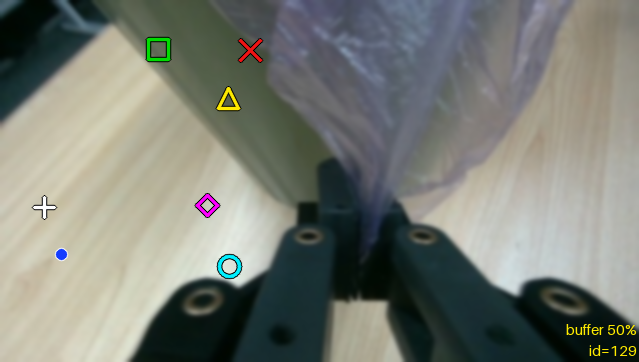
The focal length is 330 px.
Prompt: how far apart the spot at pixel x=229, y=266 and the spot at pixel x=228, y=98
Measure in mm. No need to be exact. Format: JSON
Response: {"answer_mm": 124}

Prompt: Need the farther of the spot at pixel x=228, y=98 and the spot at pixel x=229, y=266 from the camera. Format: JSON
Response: {"answer": "spot at pixel x=229, y=266"}

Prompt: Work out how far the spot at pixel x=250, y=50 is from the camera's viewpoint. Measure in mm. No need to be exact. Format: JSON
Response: {"answer_mm": 107}

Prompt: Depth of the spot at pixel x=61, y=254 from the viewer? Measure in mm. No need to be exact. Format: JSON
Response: {"answer_mm": 242}

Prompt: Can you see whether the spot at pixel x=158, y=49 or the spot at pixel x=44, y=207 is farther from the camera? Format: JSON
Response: {"answer": "spot at pixel x=44, y=207"}

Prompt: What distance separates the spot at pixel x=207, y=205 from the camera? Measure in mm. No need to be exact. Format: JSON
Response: {"answer_mm": 241}

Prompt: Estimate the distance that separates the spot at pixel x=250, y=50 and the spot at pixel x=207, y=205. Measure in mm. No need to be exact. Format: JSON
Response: {"answer_mm": 160}

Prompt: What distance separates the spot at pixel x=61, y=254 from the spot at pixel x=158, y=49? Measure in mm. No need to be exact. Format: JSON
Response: {"answer_mm": 212}

